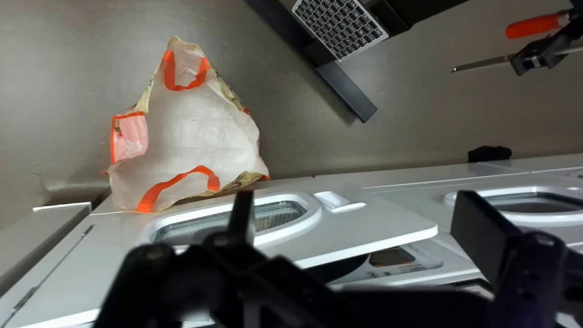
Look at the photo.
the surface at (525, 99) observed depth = 1.59 m.
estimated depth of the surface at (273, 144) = 1.35 m.
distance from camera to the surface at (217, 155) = 1.27 m.
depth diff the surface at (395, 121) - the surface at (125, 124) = 0.46 m.
